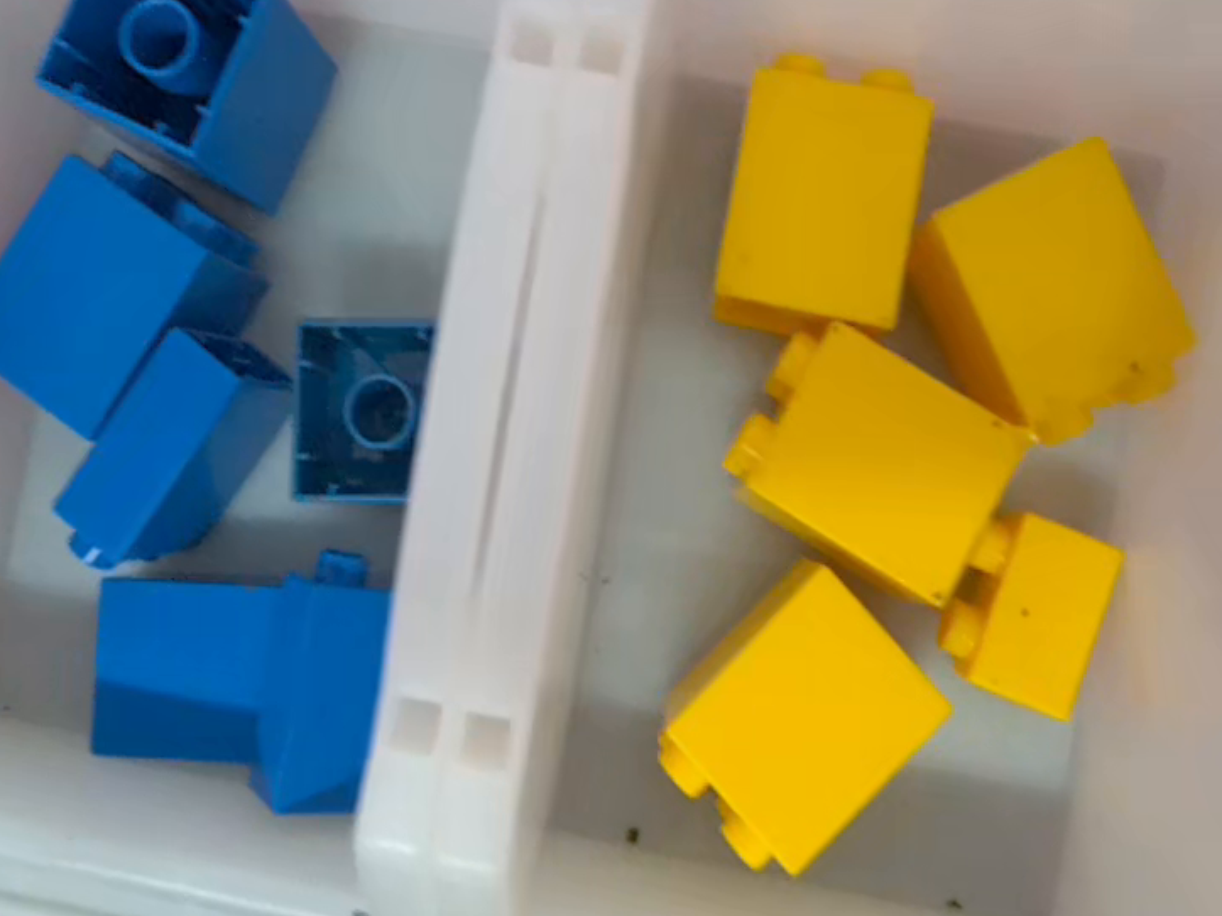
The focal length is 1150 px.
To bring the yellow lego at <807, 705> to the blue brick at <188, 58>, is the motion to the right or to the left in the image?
Left
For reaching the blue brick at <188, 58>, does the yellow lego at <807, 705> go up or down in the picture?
Up
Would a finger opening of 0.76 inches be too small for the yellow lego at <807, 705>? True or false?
True
